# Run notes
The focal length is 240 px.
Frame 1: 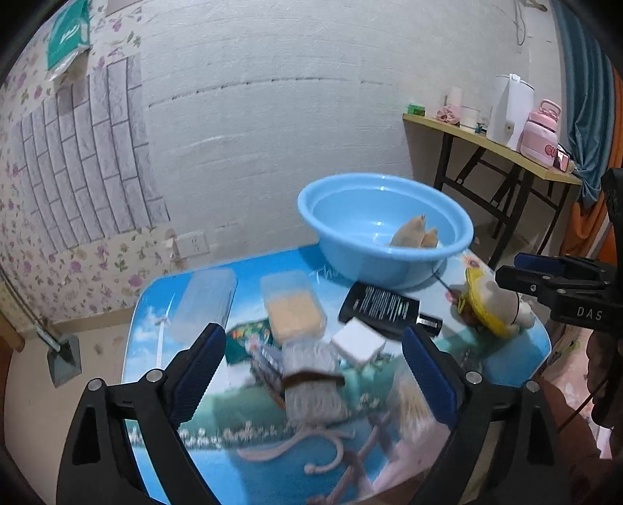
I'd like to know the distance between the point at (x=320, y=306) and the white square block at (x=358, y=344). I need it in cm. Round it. 7 centimeters
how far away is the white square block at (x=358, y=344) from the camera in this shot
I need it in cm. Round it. 22 centimeters
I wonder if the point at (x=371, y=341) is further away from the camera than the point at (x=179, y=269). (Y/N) N
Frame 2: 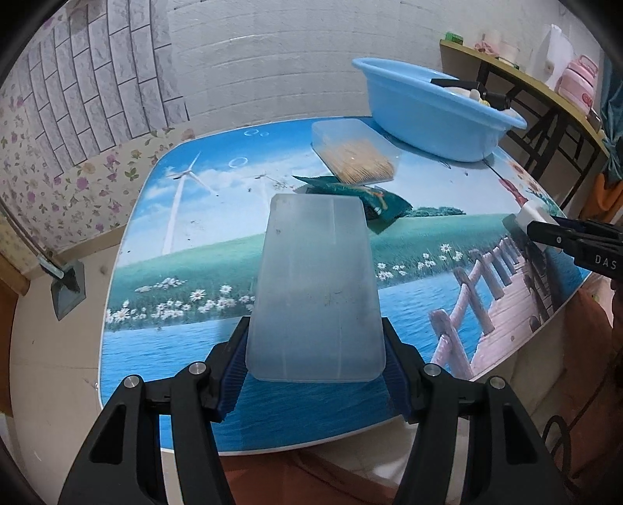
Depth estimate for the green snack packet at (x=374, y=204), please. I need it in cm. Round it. 17 centimeters
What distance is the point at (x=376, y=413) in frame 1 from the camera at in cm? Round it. 19 centimeters
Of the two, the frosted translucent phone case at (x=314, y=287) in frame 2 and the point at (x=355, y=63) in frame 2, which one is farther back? The point at (x=355, y=63) in frame 2
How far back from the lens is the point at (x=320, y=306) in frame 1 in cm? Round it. 28 centimeters
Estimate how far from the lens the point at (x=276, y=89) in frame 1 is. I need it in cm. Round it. 57 centimeters
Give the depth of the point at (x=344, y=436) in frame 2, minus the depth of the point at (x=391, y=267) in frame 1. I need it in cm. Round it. -17 centimeters
